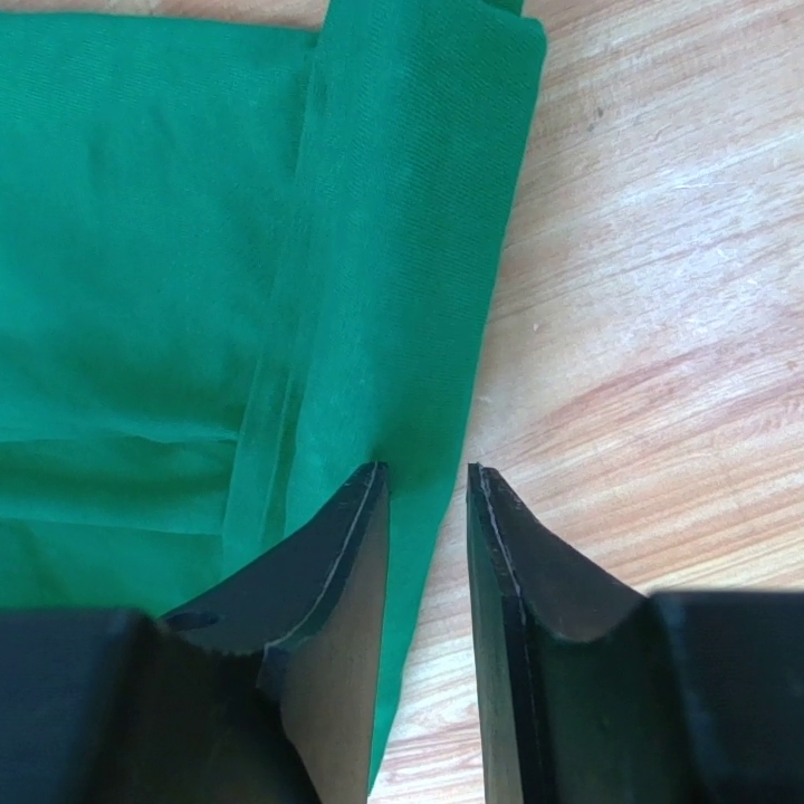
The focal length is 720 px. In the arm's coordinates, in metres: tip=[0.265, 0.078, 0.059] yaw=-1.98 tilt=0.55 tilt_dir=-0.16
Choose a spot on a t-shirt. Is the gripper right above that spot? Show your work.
T-shirt: at (8, 219)
Spot straight below the gripper: (452, 406)
Gap right in the picture ≈ -0.116 m
Gap up in the picture ≈ 0.049 m
Picture right, in the arm's axes = (cos(yaw), sin(yaw)) = (cos(-1.98), sin(-1.98)) = (-0.398, -0.917)
Picture up, in the arm's axes = (-sin(yaw), cos(yaw)) = (0.917, -0.398)
Move = gap right × picture right + gap up × picture up = -0.116 × (-0.398, -0.917) + 0.049 × (0.917, -0.398) = (0.091, 0.087) m
Goal = tip + move = (0.265, 0.078) + (0.091, 0.087) = (0.356, 0.165) m
Length of the move = √(0.091² + 0.087²) = 0.126 m
Lined up (within 0.02 m)? 0.126 ≥ 0.02, so no
